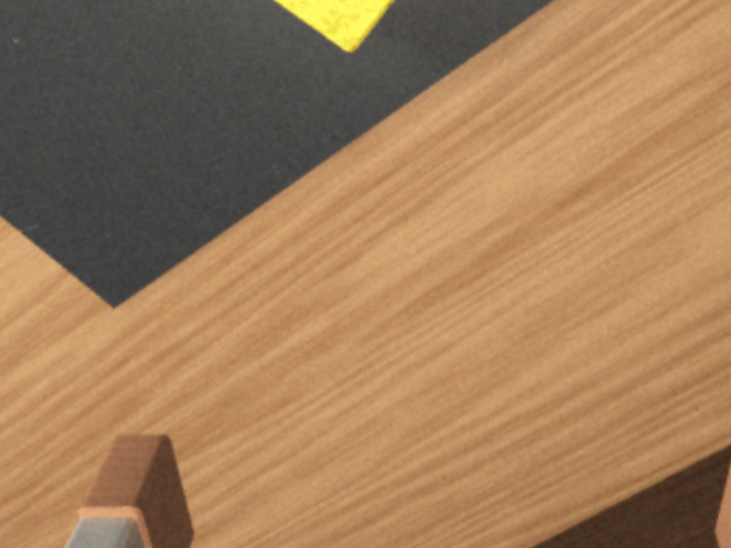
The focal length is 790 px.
<question>How far away does the point at (500, 446) sit from the point where this was shot? Tell me briefly.</question>
<answer>Depth: 19.3 inches.</answer>
<question>the point at (107, 276) further from lens than the point at (548, 44)
Return a boolean.</question>
<answer>true</answer>
<question>Can you measure the point at (219, 219) to the point at (530, 363)? Tell me briefly.</question>
<answer>About 7.5 inches, straight-line.</answer>
